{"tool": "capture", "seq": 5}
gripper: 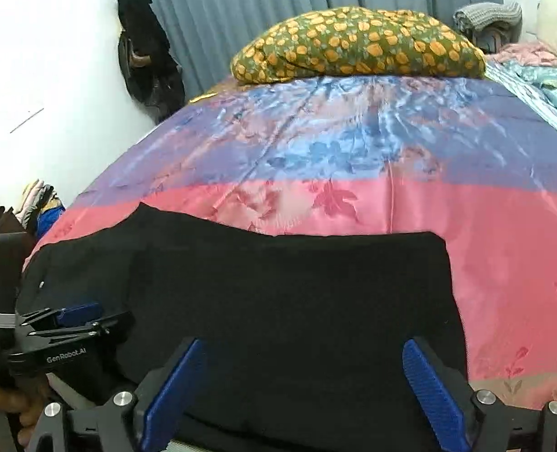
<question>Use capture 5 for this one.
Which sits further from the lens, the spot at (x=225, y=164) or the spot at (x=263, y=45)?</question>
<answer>The spot at (x=263, y=45)</answer>
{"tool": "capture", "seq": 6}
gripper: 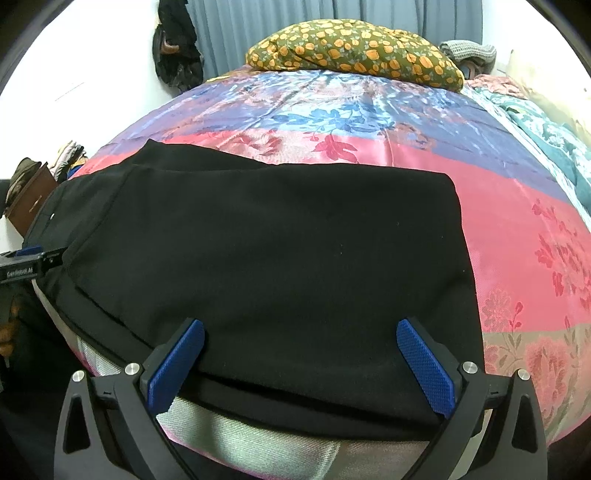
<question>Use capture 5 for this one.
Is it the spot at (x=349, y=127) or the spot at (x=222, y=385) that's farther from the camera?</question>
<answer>The spot at (x=349, y=127)</answer>
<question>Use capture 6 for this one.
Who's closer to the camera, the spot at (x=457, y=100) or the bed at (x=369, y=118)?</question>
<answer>The bed at (x=369, y=118)</answer>
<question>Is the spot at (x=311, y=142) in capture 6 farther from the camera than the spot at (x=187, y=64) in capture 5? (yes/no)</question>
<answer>No</answer>
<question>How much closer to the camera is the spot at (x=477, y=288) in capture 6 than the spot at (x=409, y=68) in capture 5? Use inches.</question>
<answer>24.4 inches</answer>
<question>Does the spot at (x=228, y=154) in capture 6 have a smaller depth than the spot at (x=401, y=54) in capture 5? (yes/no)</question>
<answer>Yes</answer>
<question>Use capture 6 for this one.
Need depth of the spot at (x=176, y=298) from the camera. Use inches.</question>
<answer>4.4 inches</answer>
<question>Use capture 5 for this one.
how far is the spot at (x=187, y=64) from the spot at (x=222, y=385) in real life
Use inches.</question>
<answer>113.6 inches</answer>
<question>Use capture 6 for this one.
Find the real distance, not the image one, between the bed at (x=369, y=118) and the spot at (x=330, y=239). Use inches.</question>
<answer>12.1 inches</answer>
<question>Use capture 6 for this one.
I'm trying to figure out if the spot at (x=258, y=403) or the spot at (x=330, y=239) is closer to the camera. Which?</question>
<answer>The spot at (x=258, y=403)</answer>
